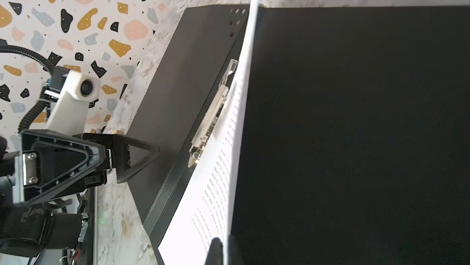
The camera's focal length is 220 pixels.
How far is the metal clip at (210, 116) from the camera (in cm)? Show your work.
Real size ~ 13.2 cm
Opposite edges: (188, 166), (236, 60)
Size in the image = sqrt((236 - 188)**2 + (166 - 60)**2) = 116 px
Depth = focal length * real size / size in the image = 220 * 13.2 / 116 = 25.0 cm
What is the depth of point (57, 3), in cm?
52.5
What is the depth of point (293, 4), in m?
0.233
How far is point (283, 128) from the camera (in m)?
0.191
